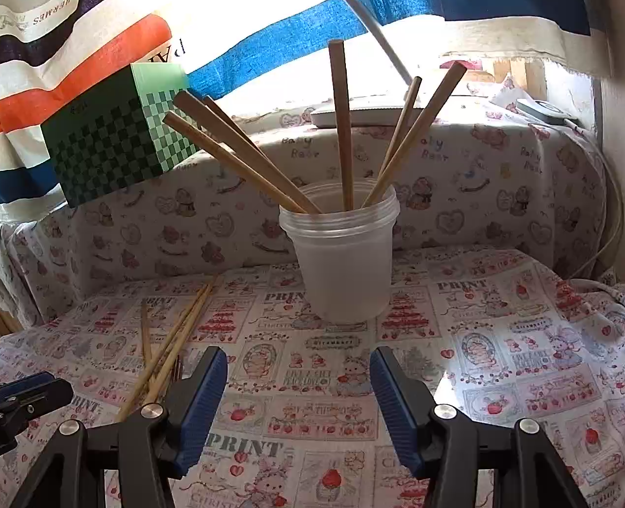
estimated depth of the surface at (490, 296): 0.250 meters.
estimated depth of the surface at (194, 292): 0.344 meters.
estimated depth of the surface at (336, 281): 0.235 meters.
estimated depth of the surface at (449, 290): 0.270 meters.
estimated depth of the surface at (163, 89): 0.283 meters.
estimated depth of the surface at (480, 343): 0.205 meters.
